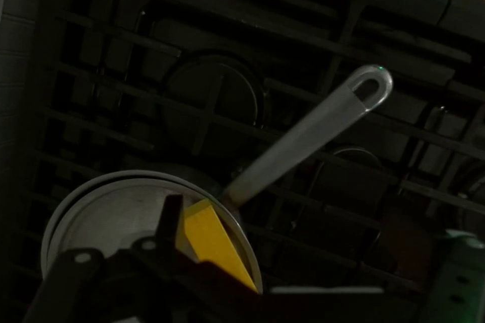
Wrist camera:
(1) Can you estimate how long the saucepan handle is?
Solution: 14.8 cm
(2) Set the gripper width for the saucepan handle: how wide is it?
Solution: 2.5 cm
